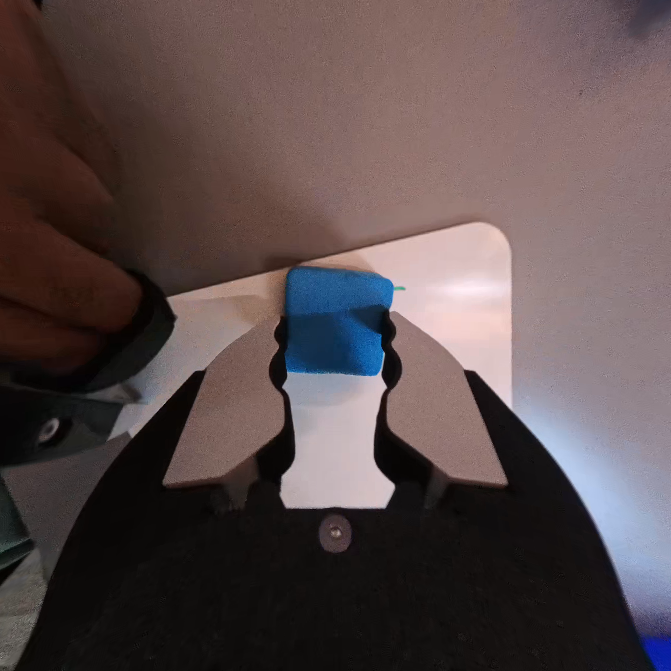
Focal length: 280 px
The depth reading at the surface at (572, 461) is 20 cm.
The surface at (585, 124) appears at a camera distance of 13 cm.
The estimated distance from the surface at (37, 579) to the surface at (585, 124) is 198 cm.
